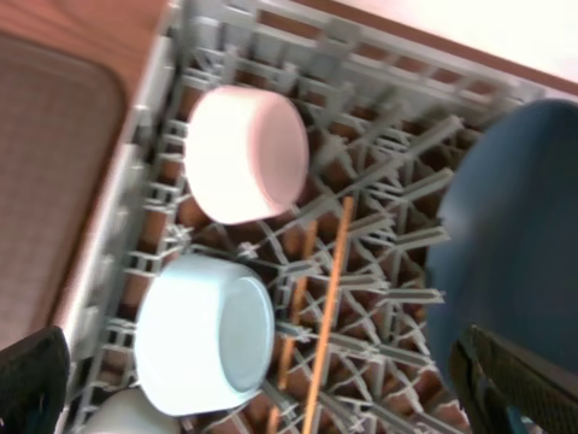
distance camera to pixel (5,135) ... 345 mm
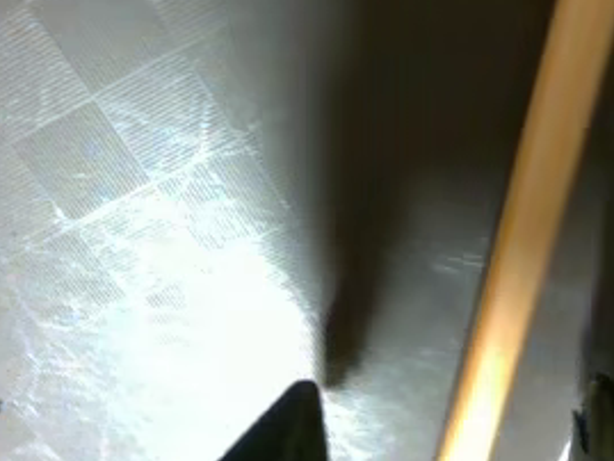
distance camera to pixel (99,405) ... 114 mm
